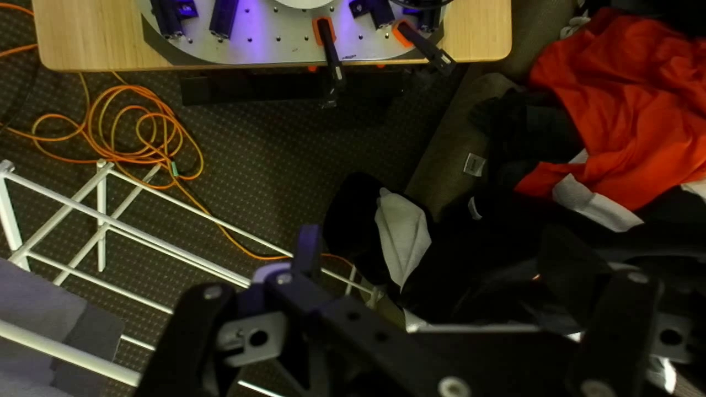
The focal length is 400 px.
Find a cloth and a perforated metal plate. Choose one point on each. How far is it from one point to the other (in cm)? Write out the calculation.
Cloth: at (400, 219), depth ≈ 83.6 cm
Perforated metal plate: at (273, 39), depth ≈ 59.6 cm
Difference in the image plane ≈ 35.1 cm
Depth difference = 83.6 − 59.6 = 24.0 cm
Distance = √(difference in the image plane² + depth difference²) = √(35.1² + 24.0²) = 42.5 cm
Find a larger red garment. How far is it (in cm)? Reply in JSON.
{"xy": [624, 72], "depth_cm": 81.1}
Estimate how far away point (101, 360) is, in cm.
31.3
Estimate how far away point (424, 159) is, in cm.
115.2
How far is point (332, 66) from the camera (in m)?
0.582
